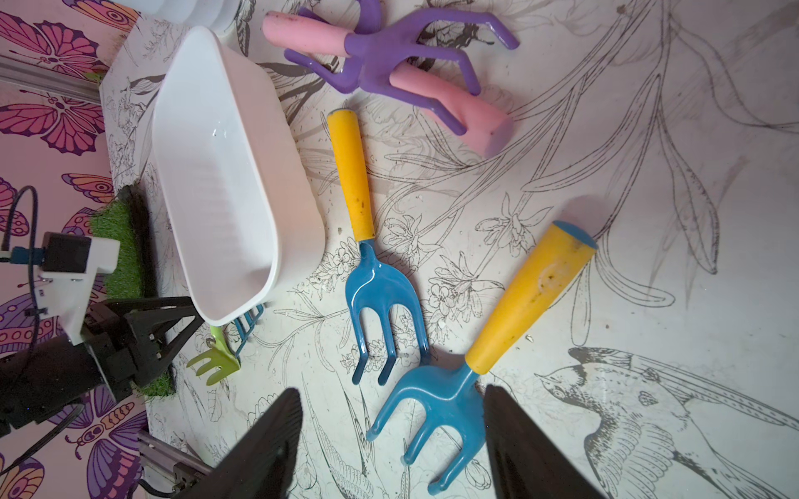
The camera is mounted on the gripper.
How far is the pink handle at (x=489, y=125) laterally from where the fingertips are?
The sideways correction needed to align the end effector with the pink handle at (x=489, y=125) is 2.2 in right.
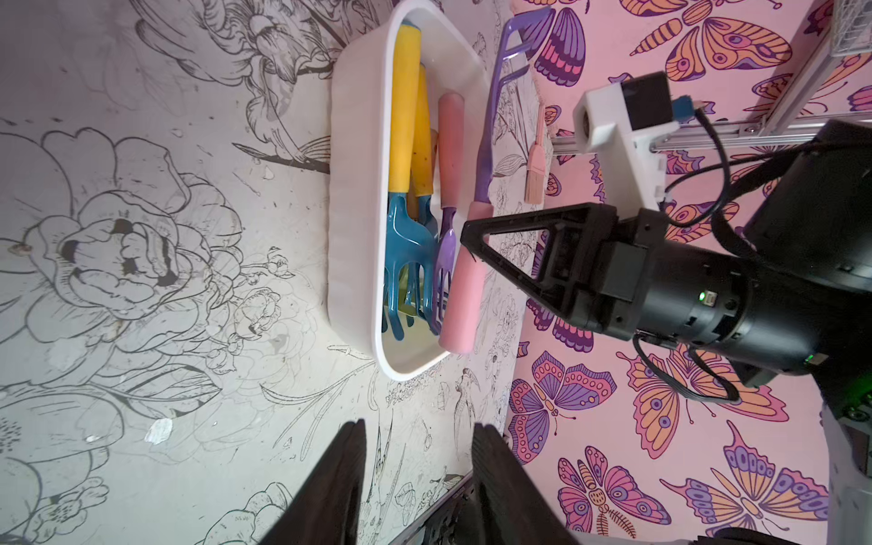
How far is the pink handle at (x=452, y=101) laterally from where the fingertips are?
The sideways correction needed to align the end effector with the pink handle at (x=452, y=101) is 1.2 in right.
